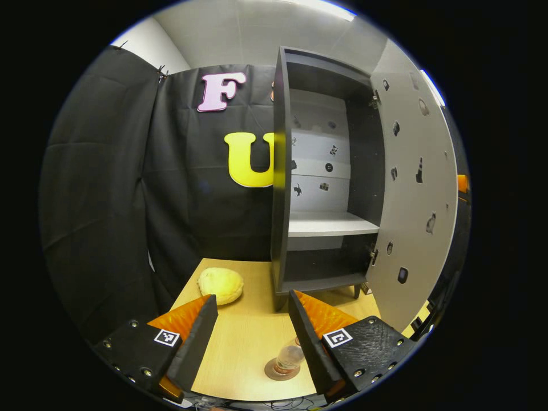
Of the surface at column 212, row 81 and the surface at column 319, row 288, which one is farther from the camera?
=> surface at column 212, row 81
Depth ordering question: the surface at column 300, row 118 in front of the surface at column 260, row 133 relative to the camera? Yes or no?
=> yes
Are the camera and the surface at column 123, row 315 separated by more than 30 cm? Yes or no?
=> yes
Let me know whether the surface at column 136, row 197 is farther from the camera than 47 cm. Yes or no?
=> yes
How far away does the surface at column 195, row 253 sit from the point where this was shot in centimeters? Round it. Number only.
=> 98
